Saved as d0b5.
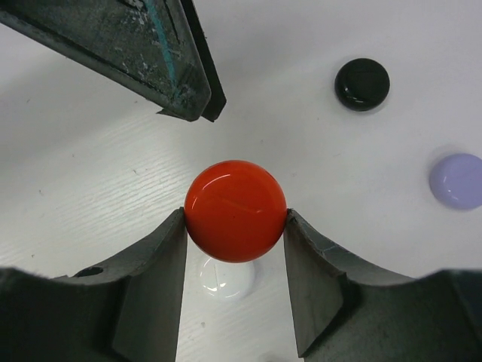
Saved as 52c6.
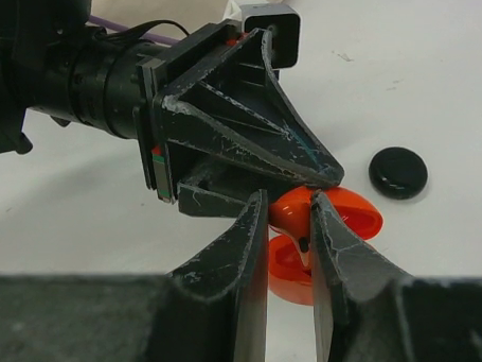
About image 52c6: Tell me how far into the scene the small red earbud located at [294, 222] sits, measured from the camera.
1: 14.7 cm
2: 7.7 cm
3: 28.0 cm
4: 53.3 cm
1
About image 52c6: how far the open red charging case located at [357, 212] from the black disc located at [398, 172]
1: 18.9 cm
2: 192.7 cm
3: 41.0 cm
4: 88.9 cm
1
